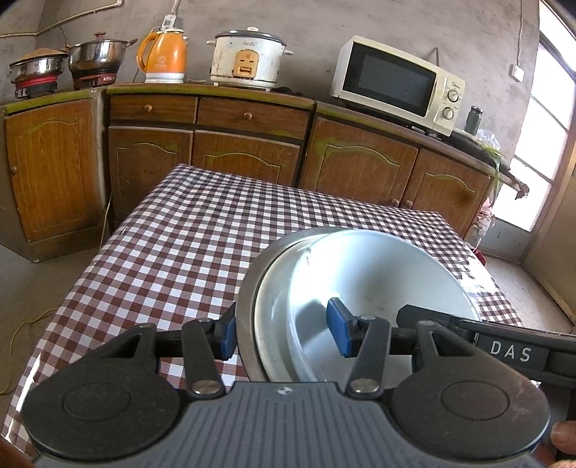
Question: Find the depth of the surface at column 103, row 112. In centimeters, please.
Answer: 74.6cm

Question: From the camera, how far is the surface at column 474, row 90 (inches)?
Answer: 40.3in

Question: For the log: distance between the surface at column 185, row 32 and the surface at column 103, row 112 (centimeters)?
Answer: 62.5cm

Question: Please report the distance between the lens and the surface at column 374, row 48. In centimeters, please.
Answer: 68.5cm

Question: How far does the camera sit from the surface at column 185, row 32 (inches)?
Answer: 37.6in

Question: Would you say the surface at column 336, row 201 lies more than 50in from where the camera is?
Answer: no

